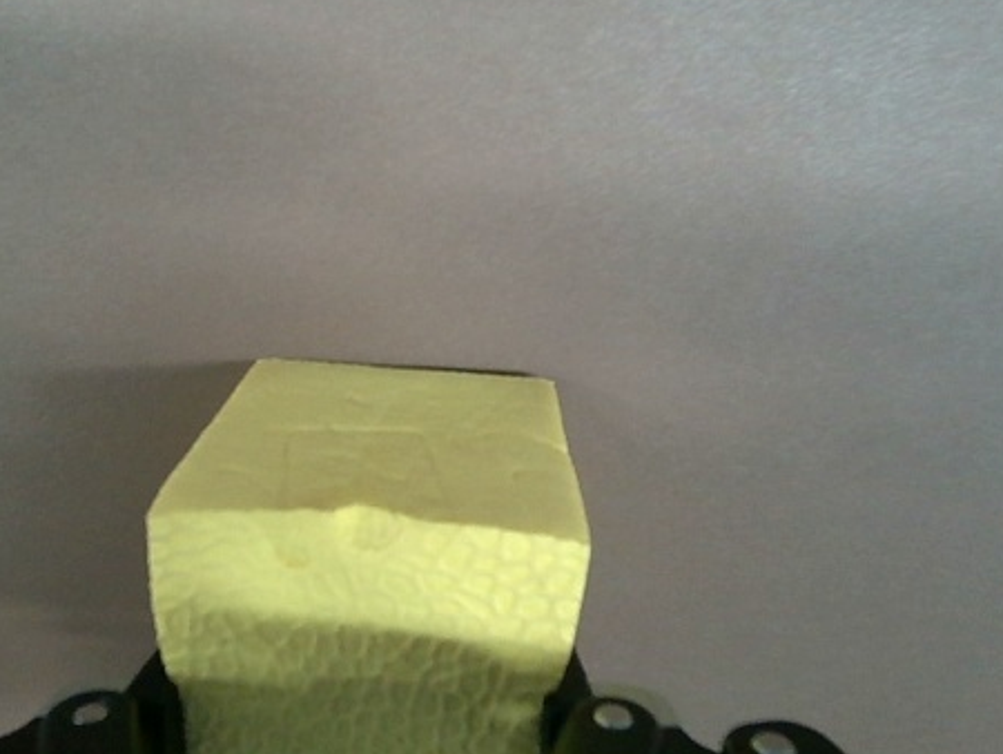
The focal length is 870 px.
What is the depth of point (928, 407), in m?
0.182
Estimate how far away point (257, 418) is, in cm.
14.4
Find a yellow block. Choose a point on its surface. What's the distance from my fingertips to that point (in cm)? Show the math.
Where the fingertips would meet: pixel (376, 664), depth ~ 16.4 cm
Yellow block: pixel (366, 538), depth ~ 11.6 cm
Forward = object depth - fingertip depth = 11.6 - 16.4 = -4.8 cm
Right of the fingertips ~ 0.2 cm
Down from the fingertips ~ -3.5 cm
Straight-line distance = sqrt(forward**2 + right**2 + down**2) = sqrt((-4.8)**2 + 0.2**2 + (-3.5)**2) = 5.9 cm
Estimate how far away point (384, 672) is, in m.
0.121
